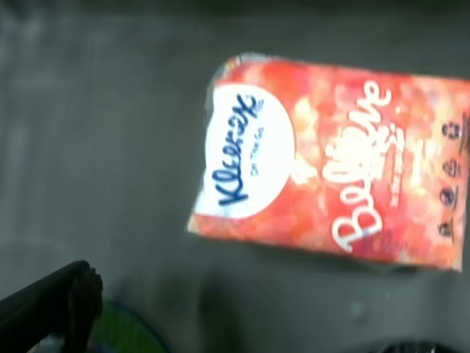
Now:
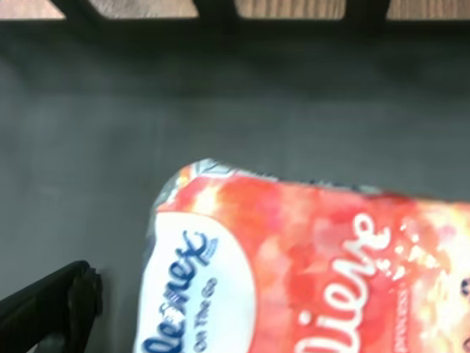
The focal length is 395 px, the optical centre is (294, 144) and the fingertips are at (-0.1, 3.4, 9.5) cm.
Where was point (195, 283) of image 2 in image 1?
[248, 130]
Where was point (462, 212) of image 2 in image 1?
[443, 81]
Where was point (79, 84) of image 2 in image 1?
[133, 5]
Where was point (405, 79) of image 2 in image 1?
out of view
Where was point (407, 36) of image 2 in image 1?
out of view
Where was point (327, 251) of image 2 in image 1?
[345, 106]
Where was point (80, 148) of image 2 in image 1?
[136, 58]
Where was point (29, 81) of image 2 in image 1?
[90, 3]
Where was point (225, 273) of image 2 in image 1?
[270, 123]
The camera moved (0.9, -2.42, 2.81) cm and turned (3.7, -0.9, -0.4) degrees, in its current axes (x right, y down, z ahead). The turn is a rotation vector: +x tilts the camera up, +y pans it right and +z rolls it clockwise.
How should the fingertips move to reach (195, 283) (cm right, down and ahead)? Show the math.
Match in image 1: (248, 130)
Lens distortion: small
With the camera's turn undone = (248, 130) rotated by (-3.7, 0.9, 0.4) degrees = (254, 155)
Disparity in y = 155 - 283 = -128 px
Pixels from centre = 155 - 144 = 11 px
Depth = (focal length * move down - pixels from centre * move ahead) / disparity = (395 * (-2.42) - 11 * 2.81) / (-128) = (-955.9 - 30.91) / (-128) = -986.81 / (-128) = 7.7 cm
Right of the camera = (x - centre x) * depth / focal length = (195 - 294) * 7.7 / 395 = -1.9 cm
Down from the camera = (y - centre y) * depth / focal length = (283 - 144) * 7.7 / 395 = 2.7 cm
Offset = (right, down, depth) - fingertips = (-1.9, 2.7, 7.7) - (-0.1, 3.4, 9.5) = (-1.8, -0.7, -1.8) cm
Is that point where the fingertips would close? maybe
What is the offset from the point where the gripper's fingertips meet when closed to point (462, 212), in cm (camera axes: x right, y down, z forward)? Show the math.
Match in image 1: (443, 81)
Lens distortion: small
With the camera's turn undone = (443, 81) rotated by (-3.7, 0.9, 0.4) degrees = (449, 108)
Disparity in y = 108 - 212 = -104 px
Pixels from centre = 108 - 144 = -36 px
Depth = (focal length * move down - pixels from centre * move ahead) / disparity = (395 * (-2.42) - (-36) * 2.81) / (-104) = (-955.9 - (-101.16)) / (-104) = -854.74 / (-104) = 8.2 cm
Right of the camera = (x - centre x) * depth / focal length = (462 - 294) * 8.2 / 395 = 3.5 cm
Down from the camera = (y - centre y) * depth / focal length = (212 - 144) * 8.2 / 395 = 1.4 cm
Offset = (right, down, depth) - fingertips = (3.5, 1.4, 8.2) - (-0.1, 3.4, 9.5) = (3.6, -2.0, -1.3) cm
Is that point where the fingertips would close? no
